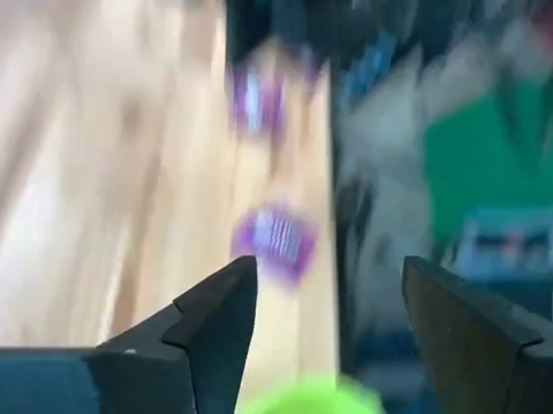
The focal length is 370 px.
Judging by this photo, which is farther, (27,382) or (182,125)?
(182,125)

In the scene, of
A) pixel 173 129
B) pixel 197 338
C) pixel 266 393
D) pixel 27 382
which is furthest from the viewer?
pixel 173 129

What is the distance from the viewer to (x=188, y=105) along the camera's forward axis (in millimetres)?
419

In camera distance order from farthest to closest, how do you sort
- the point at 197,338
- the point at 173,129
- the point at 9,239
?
the point at 173,129
the point at 9,239
the point at 197,338

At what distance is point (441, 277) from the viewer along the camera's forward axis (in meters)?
0.086

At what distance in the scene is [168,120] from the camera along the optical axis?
39.9 centimetres

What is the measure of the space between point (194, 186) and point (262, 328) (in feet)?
0.512

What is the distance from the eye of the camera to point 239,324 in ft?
0.276

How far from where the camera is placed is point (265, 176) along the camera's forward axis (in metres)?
0.438

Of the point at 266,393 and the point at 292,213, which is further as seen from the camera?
the point at 292,213

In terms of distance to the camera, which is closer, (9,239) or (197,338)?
(197,338)

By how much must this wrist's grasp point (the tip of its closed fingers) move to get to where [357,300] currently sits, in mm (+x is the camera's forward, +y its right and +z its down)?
(320, 78, 89)

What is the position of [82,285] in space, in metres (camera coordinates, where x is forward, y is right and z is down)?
(0.298, -0.150, 0.061)

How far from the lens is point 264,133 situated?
0.463 m

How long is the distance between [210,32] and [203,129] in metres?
0.151

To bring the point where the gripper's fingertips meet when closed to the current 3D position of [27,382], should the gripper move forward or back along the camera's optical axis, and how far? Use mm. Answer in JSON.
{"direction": "back", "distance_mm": 72}

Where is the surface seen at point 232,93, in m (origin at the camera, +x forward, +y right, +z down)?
(0.461, -0.053, -0.138)

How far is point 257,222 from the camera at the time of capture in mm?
407

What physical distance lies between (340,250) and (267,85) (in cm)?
23.6

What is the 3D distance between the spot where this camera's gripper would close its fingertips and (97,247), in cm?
26.4

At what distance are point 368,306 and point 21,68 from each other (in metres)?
0.415

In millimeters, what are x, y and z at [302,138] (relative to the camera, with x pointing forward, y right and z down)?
(498, 35, -91)

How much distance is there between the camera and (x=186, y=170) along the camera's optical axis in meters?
0.387

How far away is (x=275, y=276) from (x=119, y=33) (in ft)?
1.009

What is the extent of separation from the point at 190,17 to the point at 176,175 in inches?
8.94

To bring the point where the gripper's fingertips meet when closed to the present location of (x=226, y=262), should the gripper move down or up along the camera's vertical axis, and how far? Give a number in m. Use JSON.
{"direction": "down", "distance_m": 0.035}

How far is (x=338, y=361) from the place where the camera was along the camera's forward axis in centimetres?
39.1
